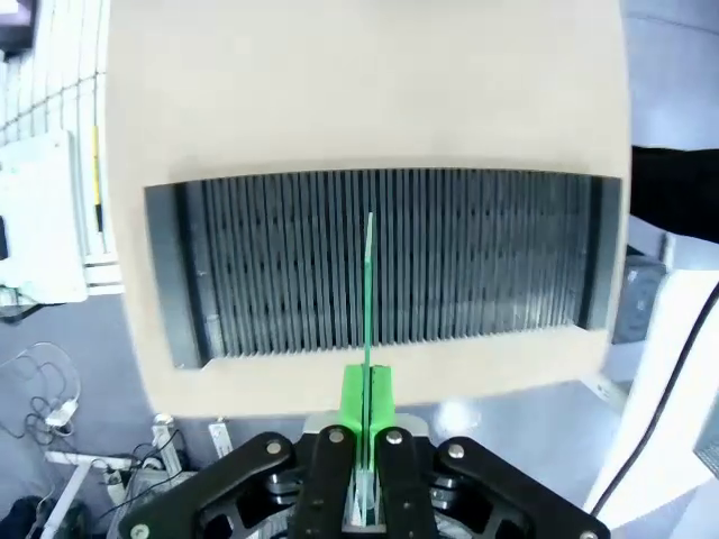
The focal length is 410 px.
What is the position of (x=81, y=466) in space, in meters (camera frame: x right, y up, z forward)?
(-1.224, -0.827, 1.336)

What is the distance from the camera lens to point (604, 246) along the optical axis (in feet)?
1.26

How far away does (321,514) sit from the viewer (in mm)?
75

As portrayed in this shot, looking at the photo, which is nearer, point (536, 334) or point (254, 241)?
point (254, 241)

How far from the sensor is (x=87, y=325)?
1260 mm

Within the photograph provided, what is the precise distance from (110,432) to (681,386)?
189.0 centimetres

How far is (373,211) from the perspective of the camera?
370mm

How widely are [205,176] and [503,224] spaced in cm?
29.9

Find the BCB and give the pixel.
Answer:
[370, 282]

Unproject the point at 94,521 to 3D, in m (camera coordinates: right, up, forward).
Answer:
(-1.379, -1.267, 1.497)

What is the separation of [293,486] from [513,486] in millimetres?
57

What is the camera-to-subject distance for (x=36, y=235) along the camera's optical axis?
17.65 inches

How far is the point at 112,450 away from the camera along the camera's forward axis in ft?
4.60

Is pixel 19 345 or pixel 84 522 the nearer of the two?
pixel 19 345

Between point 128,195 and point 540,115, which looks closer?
point 128,195

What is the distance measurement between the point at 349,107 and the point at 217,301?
0.23 m

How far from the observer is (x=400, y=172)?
0.36 m

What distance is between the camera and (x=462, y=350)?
0.44 meters
